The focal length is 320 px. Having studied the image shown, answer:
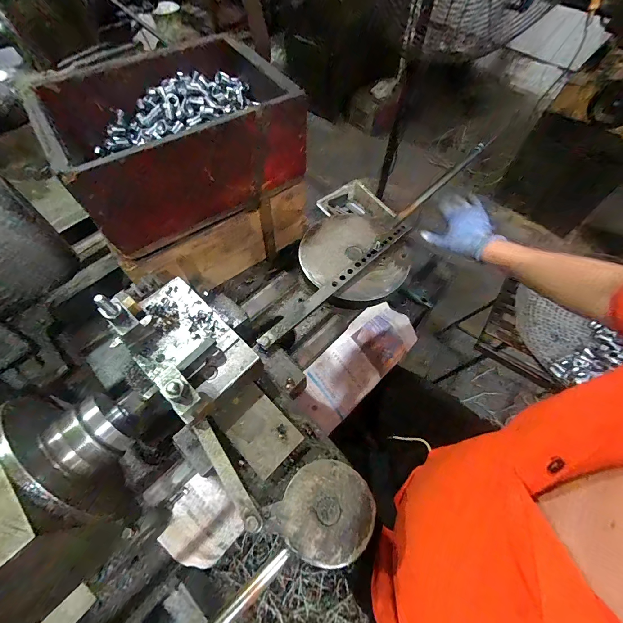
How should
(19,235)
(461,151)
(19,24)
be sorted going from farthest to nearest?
1. (461,151)
2. (19,24)
3. (19,235)

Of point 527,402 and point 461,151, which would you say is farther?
point 461,151

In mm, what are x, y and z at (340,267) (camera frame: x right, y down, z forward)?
(48, -74, 532)

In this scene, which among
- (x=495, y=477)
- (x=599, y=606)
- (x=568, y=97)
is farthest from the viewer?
(x=568, y=97)

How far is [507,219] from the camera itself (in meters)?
1.838

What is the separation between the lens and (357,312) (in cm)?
53.8

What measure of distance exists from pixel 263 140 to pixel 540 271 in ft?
1.508

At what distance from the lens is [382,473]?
1.780 feet

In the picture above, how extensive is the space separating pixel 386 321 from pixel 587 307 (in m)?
0.300

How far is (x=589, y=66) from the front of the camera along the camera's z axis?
1.397 metres

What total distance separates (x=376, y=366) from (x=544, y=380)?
0.380 meters

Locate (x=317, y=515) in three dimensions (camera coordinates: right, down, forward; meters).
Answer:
(0.006, 0.222, 0.344)

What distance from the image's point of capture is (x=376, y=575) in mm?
433

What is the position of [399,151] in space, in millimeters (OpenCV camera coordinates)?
(566, -1028, 2028)

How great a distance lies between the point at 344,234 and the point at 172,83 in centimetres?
38.0

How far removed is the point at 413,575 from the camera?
305 millimetres

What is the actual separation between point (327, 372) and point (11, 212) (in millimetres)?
520

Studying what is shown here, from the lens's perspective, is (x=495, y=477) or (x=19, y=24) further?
(x=19, y=24)

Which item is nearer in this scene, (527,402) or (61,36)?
(61,36)

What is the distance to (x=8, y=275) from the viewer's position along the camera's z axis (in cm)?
44.4

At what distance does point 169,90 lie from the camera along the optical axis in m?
0.519

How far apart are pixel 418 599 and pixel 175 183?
56.1cm

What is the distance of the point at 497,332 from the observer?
2.363ft
